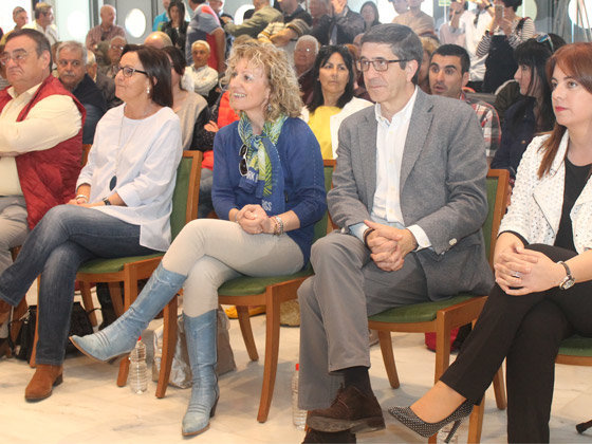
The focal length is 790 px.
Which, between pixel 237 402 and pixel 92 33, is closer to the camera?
pixel 237 402

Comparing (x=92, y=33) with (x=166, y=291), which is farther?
(x=92, y=33)

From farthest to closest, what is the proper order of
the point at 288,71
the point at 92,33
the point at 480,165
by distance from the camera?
the point at 92,33
the point at 288,71
the point at 480,165

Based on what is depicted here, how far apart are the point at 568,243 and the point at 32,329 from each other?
7.55 ft

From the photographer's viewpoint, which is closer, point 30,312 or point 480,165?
point 480,165

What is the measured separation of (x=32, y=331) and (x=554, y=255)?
7.55ft

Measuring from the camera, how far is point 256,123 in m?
3.11

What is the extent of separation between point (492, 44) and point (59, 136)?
329cm

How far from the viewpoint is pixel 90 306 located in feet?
12.7

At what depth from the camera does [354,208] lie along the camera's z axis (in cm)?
265

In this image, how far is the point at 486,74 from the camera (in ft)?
18.0

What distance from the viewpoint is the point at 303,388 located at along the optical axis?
2.51m

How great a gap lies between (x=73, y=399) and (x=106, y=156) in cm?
106

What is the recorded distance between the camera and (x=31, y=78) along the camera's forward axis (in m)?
3.69

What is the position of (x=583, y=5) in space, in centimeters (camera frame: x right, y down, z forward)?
(215, -162, 587)

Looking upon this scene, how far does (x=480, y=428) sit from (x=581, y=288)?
51 centimetres

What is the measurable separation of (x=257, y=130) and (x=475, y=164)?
927 millimetres

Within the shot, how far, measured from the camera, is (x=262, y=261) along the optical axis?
283 centimetres

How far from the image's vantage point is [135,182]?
10.7 ft

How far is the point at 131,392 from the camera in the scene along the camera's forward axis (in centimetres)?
313

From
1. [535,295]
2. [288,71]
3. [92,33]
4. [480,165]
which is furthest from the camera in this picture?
[92,33]

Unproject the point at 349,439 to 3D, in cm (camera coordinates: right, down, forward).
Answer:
(16, 64, 234)

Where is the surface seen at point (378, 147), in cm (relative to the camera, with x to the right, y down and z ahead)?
(29, -26, 272)
